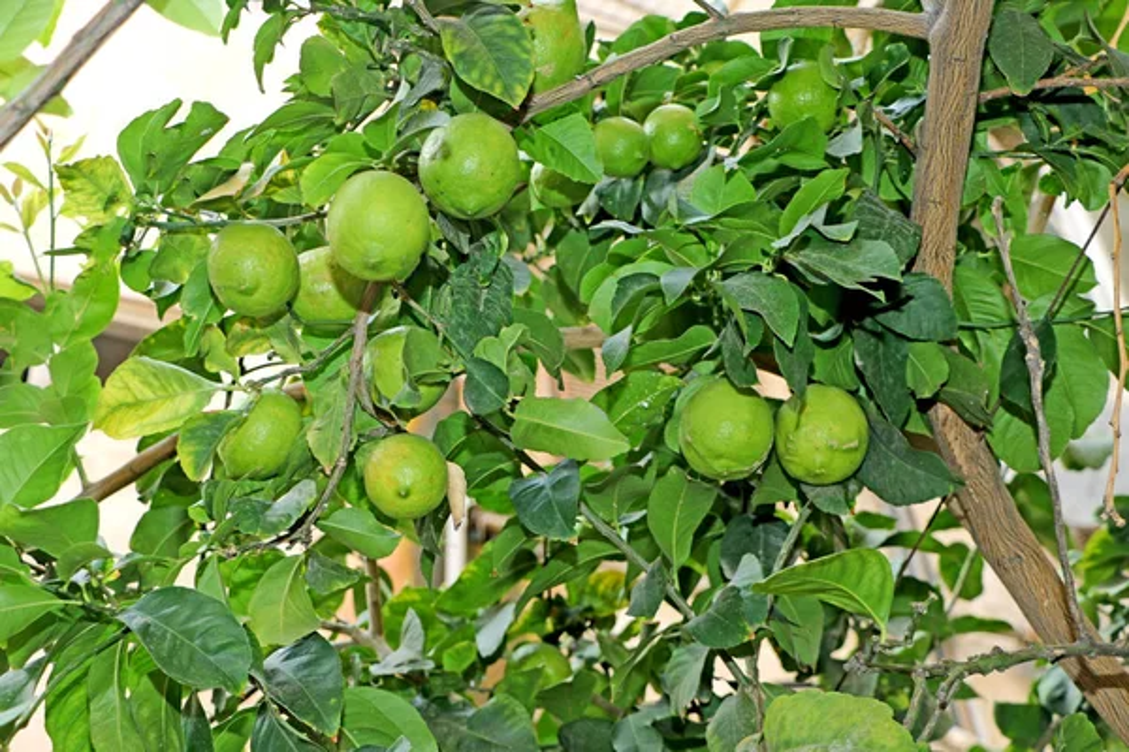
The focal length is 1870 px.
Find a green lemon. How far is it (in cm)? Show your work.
Location: (379, 226)
Opposite edges: (369, 172), (386, 281)
Size in pixels = sqrt((386 - 369)^2 + (281 - 172)^2) = 110 px
True size: about 6.6 cm
Depth = focal length * true size / size in pixels = 1870 * 6.6 / 110 = 112.2 cm
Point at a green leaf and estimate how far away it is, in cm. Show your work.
Location: (840, 583)
Opposite edges: (753, 585), (892, 587)
Size in pixels = sqrt((892 - 753)^2 + (587 - 585)^2) = 139 px
True size: about 8.3 cm
Depth = focal length * true size / size in pixels = 1870 * 8.3 / 139 = 111.7 cm
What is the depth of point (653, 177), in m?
1.368
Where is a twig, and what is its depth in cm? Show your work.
Location: (1041, 420)
Opposite edges: (1000, 198), (1082, 638)
Size in pixels = sqrt((1082 - 1000)^2 + (638 - 198)^2) = 448 px
True size: about 27.0 cm
Depth = focal length * true size / size in pixels = 1870 * 27.0 / 448 = 112.7 cm
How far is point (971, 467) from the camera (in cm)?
130.1
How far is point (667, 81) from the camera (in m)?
1.448
